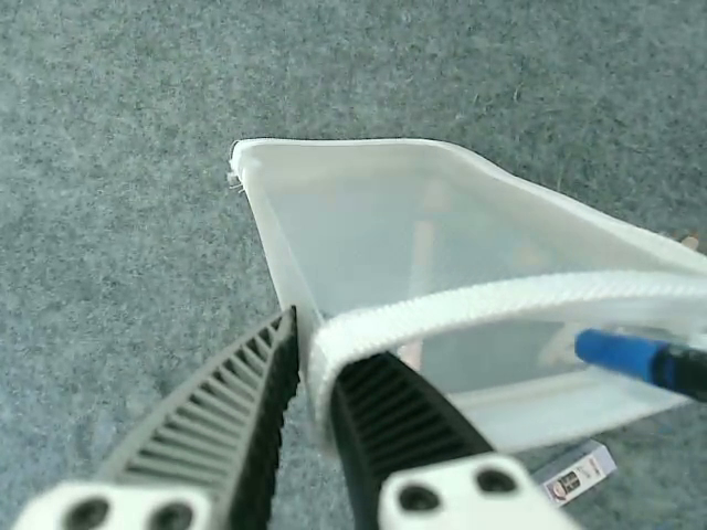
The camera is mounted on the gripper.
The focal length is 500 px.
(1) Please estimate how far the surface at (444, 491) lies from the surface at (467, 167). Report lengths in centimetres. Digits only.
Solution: 22.9
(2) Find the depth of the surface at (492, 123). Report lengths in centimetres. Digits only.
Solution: 29.8
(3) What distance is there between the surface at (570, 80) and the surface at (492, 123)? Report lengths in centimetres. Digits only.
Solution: 5.6
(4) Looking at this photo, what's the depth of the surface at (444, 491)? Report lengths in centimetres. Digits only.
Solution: 7.3
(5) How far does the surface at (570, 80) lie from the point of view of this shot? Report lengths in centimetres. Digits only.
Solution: 30.4
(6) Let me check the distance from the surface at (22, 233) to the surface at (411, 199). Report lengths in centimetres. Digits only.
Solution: 21.5
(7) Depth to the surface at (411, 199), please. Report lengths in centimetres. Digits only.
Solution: 27.8
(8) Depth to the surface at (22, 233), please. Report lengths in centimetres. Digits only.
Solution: 27.6
